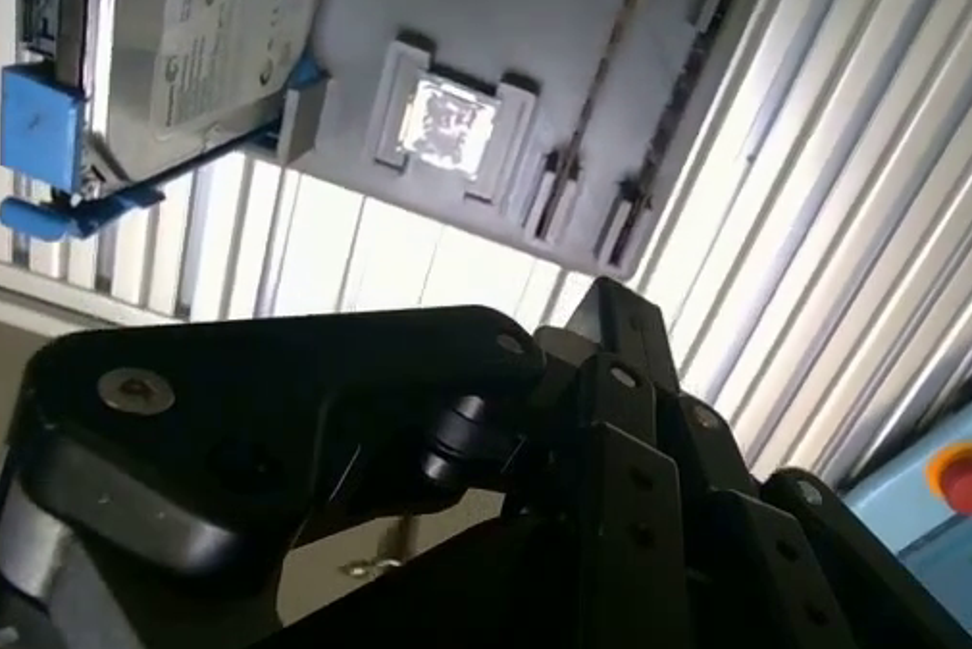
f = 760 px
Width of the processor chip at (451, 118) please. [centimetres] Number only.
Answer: 3.7
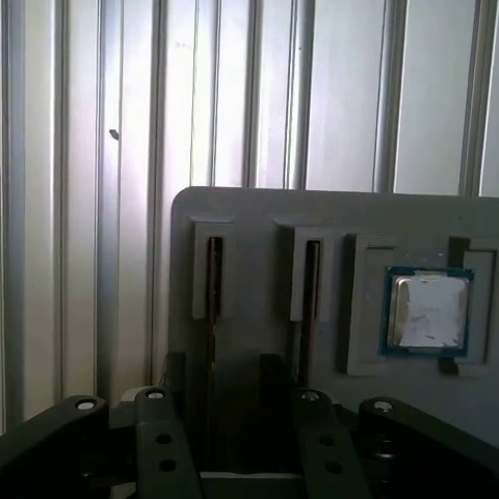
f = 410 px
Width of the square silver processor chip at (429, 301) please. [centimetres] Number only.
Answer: 3.2
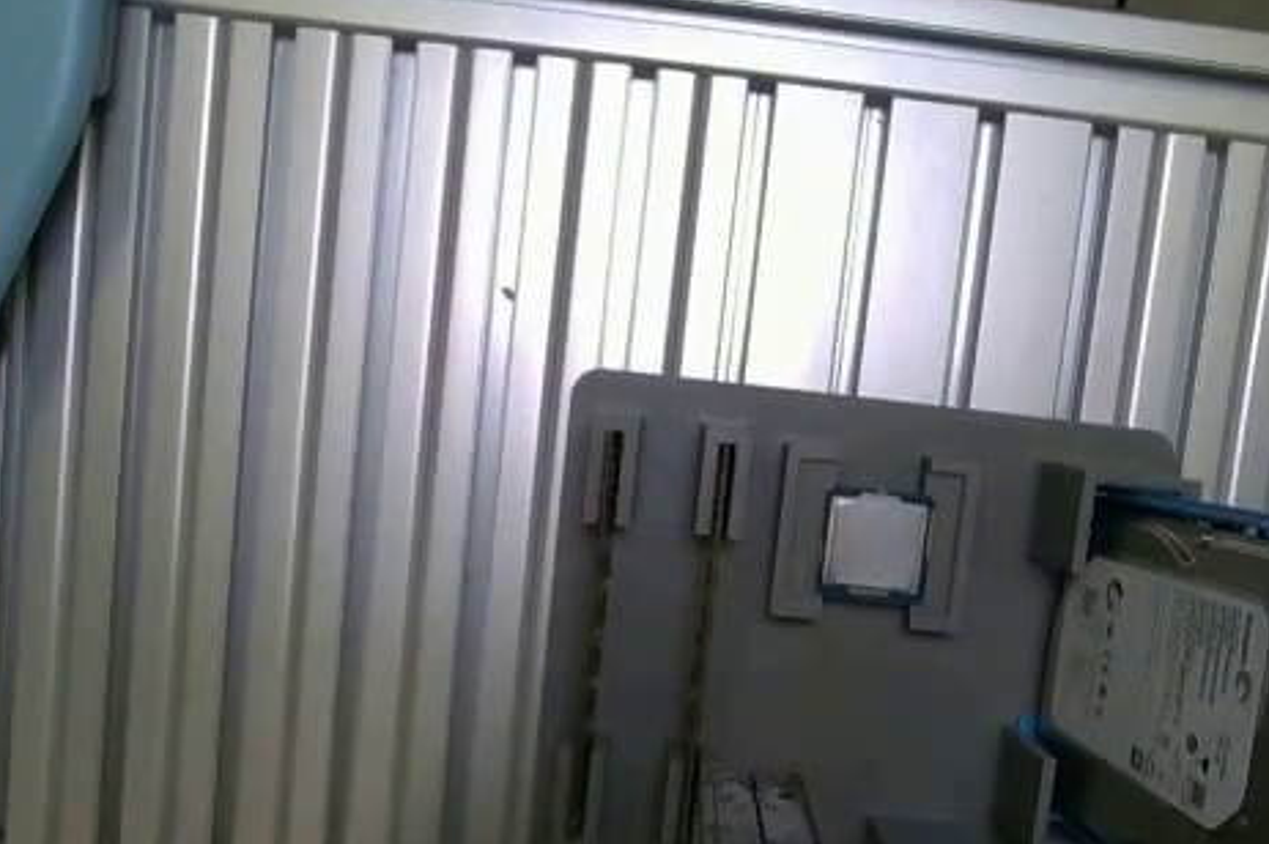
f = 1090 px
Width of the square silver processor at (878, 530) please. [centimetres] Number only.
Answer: 3.3
